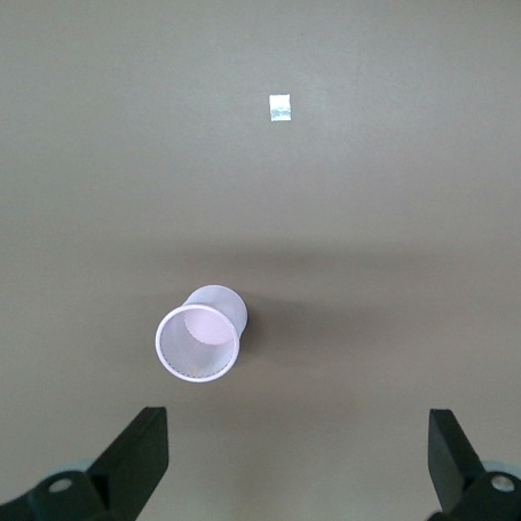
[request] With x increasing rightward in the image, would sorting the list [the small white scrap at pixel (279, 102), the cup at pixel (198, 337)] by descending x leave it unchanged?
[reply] yes
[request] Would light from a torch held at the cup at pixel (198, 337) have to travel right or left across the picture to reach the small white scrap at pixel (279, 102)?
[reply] right
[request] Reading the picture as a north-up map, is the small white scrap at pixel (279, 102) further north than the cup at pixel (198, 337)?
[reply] yes
